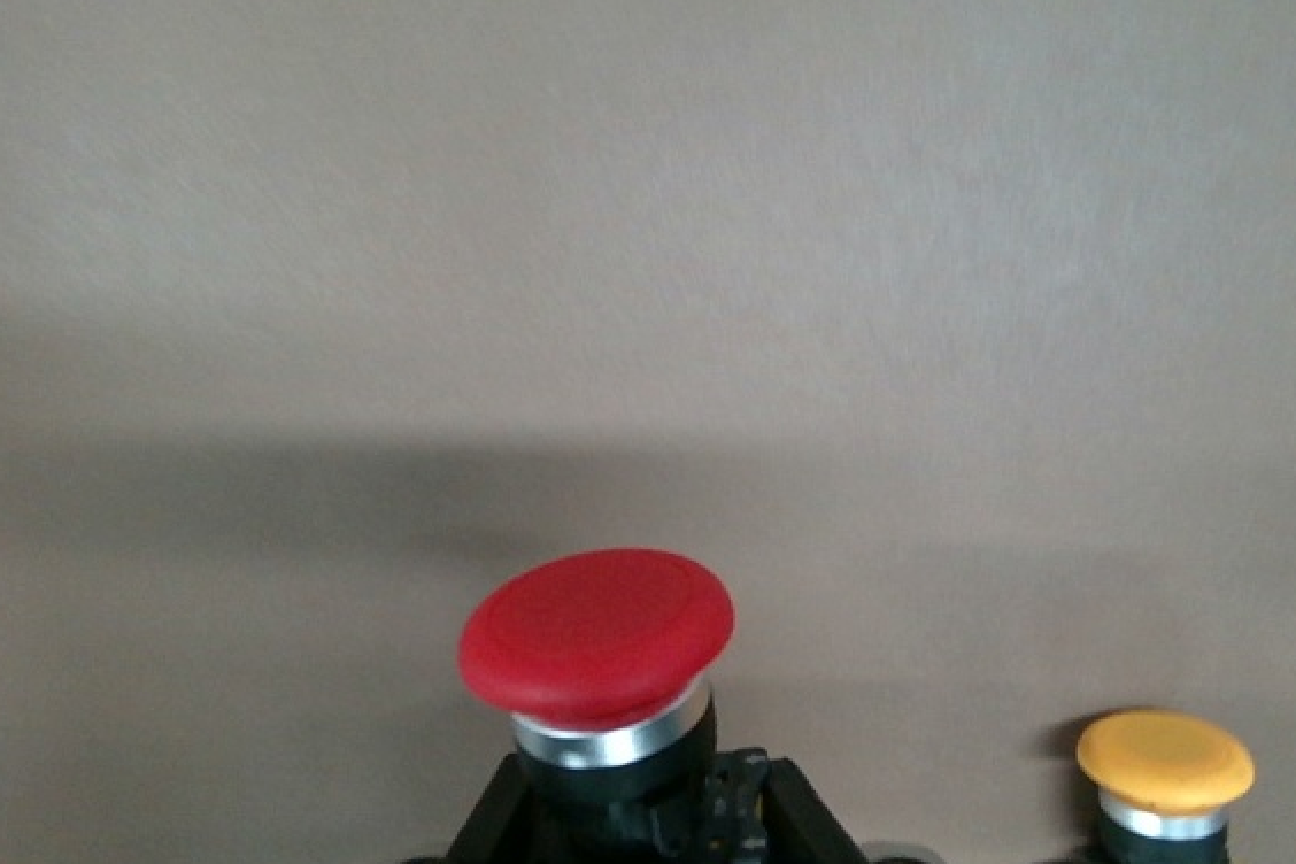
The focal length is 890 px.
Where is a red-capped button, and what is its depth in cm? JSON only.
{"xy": [596, 637], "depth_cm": 11.7}
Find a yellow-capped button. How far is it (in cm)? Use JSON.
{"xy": [1168, 764], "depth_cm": 20.3}
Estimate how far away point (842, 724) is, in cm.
23.2
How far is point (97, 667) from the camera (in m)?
0.23
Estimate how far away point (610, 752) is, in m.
0.12
